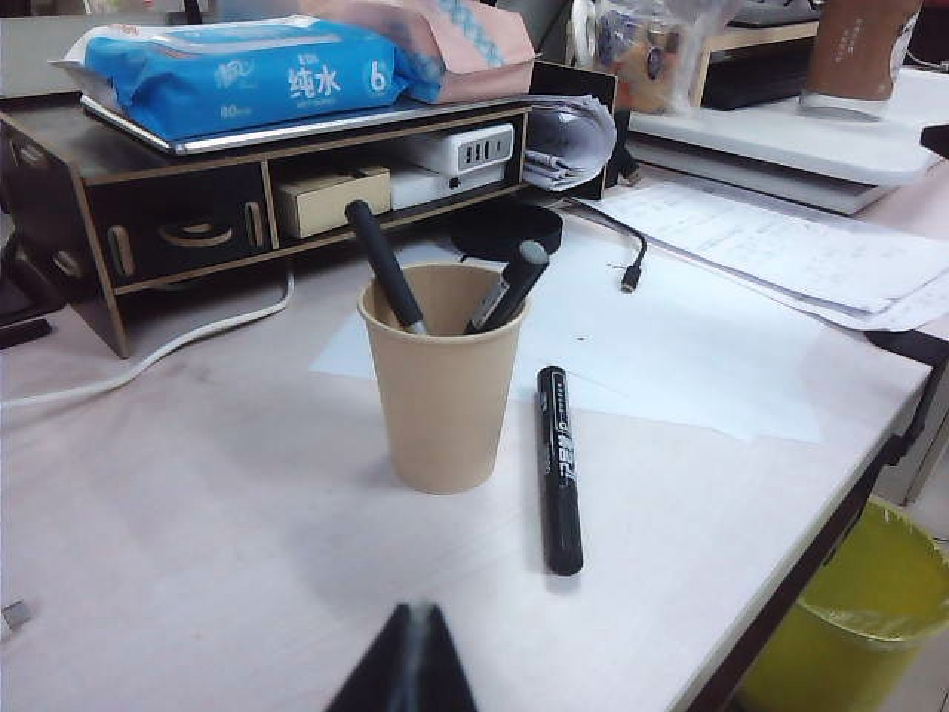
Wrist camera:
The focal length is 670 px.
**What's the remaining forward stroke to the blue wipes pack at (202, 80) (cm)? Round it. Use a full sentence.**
In the gripper's forward direction, the gap from the tips to the blue wipes pack at (202, 80) measures 35 cm.

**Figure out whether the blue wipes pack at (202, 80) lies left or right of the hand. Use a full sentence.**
The blue wipes pack at (202, 80) is positioned to the gripper's left.

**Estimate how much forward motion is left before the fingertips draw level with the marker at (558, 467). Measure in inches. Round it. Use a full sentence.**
The approach depth from the fingertips to the marker at (558, 467) is about 7 in.

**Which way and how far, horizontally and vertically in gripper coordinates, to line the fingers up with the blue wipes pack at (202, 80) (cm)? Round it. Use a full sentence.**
The in-plane displacement from the gripper axis to the blue wipes pack at (202, 80) amounts to 16 cm left and 3 cm up.

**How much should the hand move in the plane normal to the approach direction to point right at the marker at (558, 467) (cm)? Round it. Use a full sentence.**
The sideways and vertical offset from the gripper's axis to the marker at (558, 467) is 4 cm right and 12 cm down.

